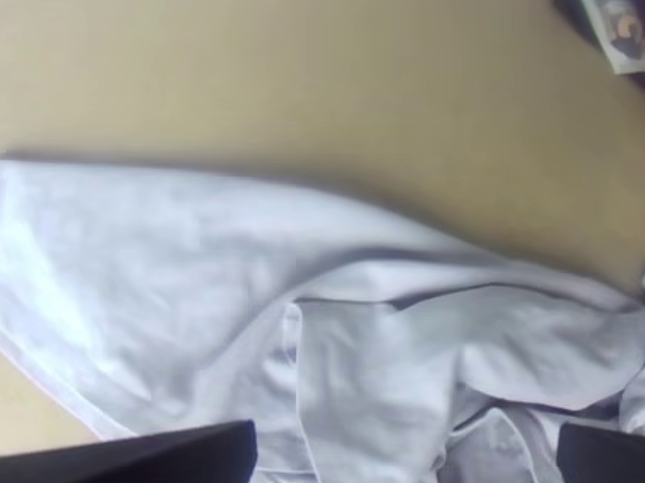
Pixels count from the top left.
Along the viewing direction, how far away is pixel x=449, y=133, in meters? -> Approximately 0.393 meters.
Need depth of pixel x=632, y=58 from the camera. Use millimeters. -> Approximately 483 millimeters.
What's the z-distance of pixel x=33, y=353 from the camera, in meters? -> Approximately 0.259 meters.
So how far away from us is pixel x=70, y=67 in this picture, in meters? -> Approximately 0.331 meters.
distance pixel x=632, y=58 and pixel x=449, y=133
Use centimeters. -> Approximately 28.6 centimeters.
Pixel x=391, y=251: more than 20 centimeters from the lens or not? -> Yep.
